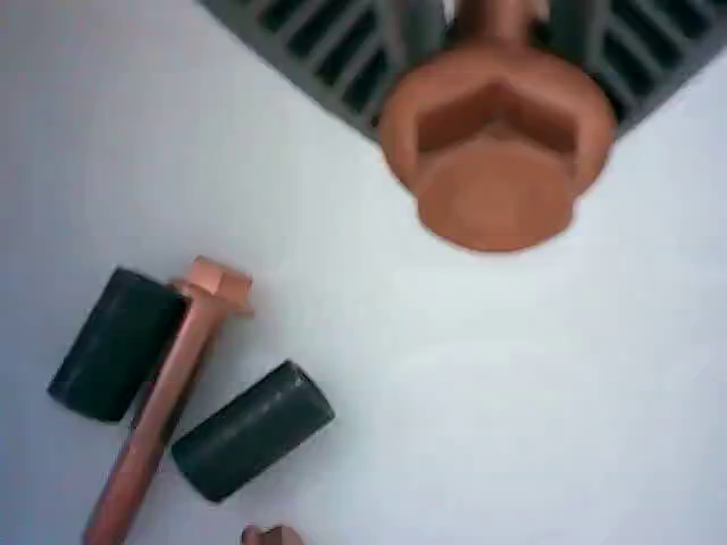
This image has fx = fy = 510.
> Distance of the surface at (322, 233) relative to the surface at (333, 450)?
It comes to 11.5 cm.
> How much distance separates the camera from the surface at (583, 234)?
26.0 cm from the camera.
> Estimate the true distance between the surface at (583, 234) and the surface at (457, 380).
Roughly 9.8 cm.
